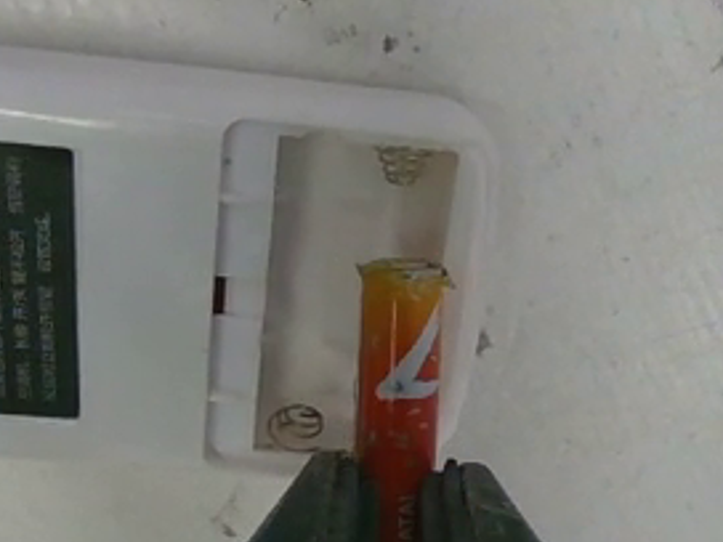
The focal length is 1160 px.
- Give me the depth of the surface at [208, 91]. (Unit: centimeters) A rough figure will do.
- Approximately 14 centimeters.
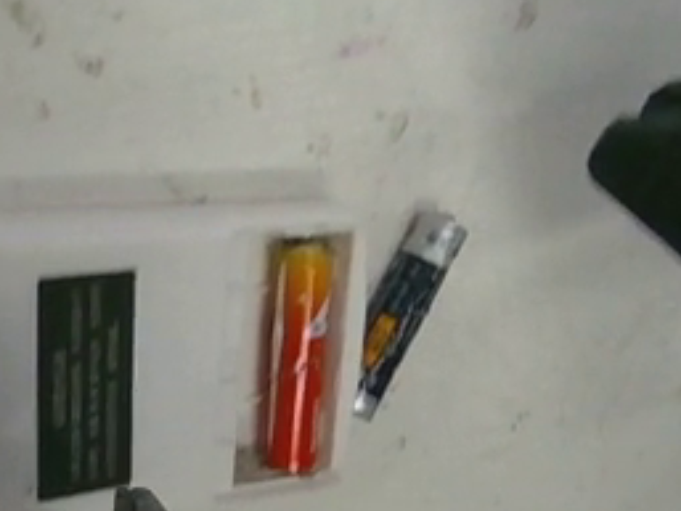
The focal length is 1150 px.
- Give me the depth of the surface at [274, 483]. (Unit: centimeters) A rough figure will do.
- Approximately 22 centimeters.
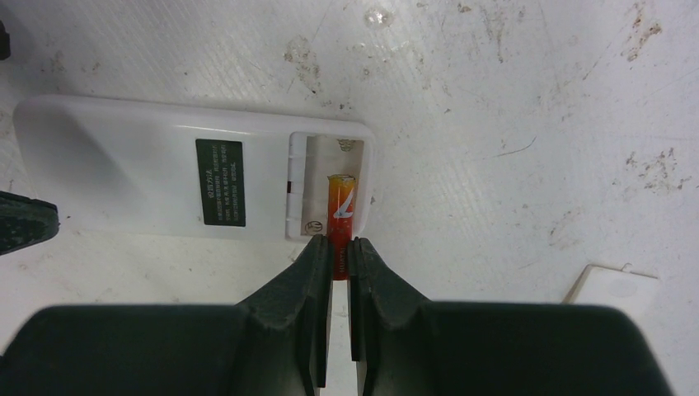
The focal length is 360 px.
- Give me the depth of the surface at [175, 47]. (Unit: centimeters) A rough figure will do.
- Approximately 13 centimeters.
